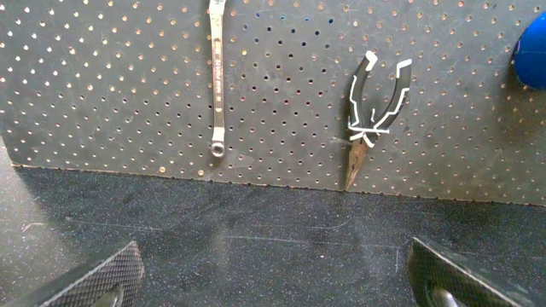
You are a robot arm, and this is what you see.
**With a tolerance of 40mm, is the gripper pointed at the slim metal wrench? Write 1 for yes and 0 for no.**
0

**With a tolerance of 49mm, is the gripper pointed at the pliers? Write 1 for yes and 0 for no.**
0

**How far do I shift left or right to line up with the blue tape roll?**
For the fingers to line up with the blue tape roll, the hand should shift 260mm to the right.

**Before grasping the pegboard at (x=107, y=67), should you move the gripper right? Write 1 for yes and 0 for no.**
0

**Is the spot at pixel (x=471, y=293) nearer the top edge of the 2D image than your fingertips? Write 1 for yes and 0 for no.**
0.

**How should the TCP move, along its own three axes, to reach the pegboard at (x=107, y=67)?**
The hand-frame displacement from the fingertips to the pegboard at (x=107, y=67) is 202mm to the left, 22mm up and 246mm forward.

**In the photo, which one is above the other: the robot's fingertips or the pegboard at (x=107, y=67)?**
The pegboard at (x=107, y=67) appears above the robot's fingertips in the photo.

